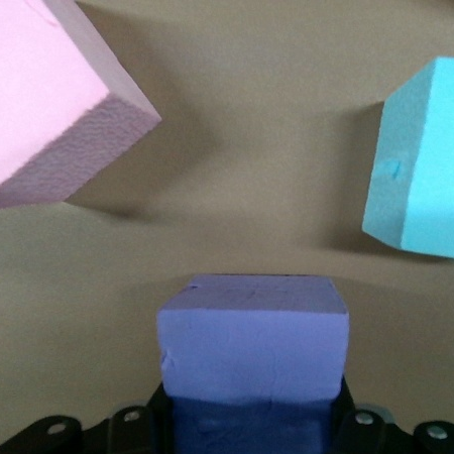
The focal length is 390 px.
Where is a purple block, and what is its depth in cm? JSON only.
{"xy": [254, 345], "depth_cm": 11.9}
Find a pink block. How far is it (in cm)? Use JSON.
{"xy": [50, 108], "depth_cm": 11.4}
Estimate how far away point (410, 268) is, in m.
0.183
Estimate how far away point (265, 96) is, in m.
0.170
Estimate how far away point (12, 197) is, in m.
0.132
